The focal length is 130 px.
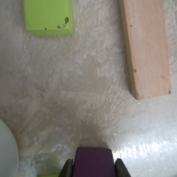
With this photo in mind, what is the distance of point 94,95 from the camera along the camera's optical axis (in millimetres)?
104

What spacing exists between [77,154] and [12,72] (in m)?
0.080

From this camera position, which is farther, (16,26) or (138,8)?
(16,26)

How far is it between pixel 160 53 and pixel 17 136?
0.130 meters

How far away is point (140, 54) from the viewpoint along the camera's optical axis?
83 millimetres

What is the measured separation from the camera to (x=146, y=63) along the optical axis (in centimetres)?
8.3

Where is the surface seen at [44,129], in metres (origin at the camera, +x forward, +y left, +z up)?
(0.112, 0.038, -0.034)

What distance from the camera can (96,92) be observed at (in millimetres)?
104

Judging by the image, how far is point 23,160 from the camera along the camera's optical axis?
0.387 feet

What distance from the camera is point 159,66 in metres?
0.083

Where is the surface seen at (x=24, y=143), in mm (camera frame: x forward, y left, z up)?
(115, 56, -46)

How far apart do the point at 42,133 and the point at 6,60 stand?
0.209ft

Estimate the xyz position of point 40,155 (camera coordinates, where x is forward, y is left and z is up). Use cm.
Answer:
(11.6, 4.2, -5.6)

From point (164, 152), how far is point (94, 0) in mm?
128

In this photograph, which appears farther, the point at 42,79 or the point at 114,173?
the point at 42,79

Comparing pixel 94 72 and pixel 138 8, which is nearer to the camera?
pixel 138 8

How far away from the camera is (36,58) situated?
0.343 ft

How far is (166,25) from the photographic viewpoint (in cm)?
9.3

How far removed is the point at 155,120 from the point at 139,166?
4.1 centimetres

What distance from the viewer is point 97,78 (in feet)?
0.336

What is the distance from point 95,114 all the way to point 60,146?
0.136ft
